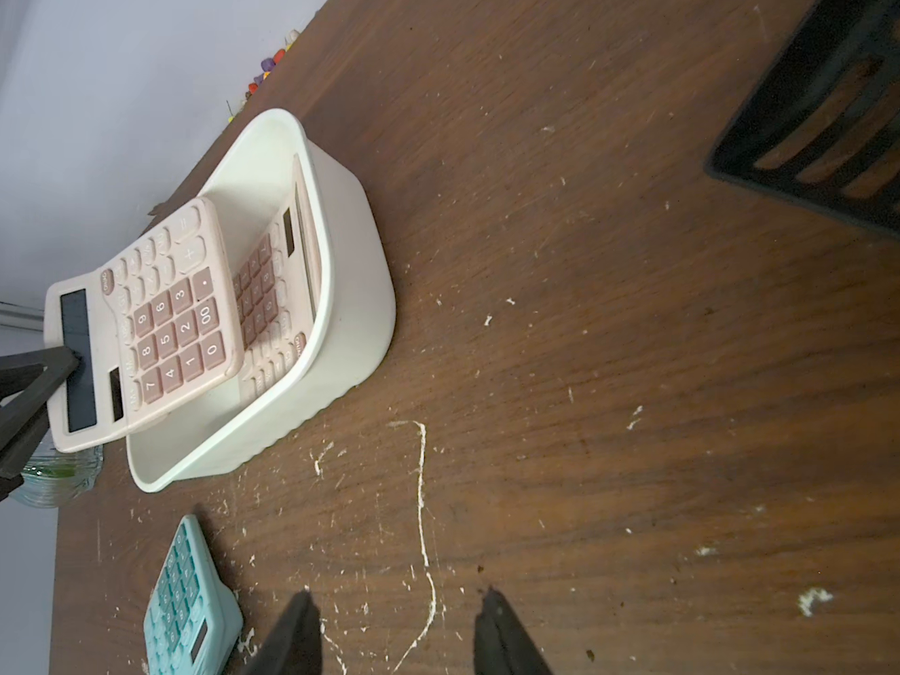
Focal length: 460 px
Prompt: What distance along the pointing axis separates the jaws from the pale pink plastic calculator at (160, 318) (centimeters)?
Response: approximately 19 cm

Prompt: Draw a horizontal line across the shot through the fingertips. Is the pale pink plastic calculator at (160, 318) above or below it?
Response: above

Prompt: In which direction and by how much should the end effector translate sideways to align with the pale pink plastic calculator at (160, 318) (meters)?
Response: left: 0.14 m

